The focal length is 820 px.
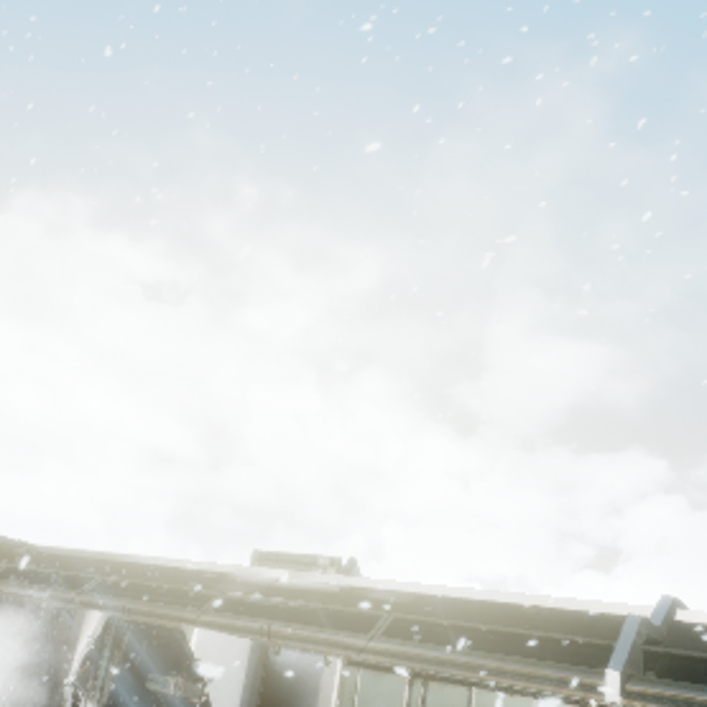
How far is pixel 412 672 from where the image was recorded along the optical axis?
1199cm

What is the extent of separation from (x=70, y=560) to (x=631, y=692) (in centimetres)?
1434

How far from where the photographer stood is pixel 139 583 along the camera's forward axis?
1672 cm

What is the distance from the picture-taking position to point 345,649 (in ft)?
42.9

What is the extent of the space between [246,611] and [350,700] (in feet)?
28.3

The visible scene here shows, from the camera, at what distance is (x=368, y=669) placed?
12310 millimetres

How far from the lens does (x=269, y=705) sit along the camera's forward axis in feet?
42.5

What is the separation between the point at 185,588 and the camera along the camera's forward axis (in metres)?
16.1

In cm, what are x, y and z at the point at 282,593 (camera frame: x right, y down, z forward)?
(-159, 500, 1643)

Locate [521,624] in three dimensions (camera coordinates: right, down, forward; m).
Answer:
(2.59, 4.57, 14.06)

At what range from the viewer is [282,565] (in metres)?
20.8

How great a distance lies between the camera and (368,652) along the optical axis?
1290cm

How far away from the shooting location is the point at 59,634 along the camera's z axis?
15980 millimetres

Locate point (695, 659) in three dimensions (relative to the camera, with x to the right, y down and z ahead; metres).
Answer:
(4.50, 4.32, 12.18)
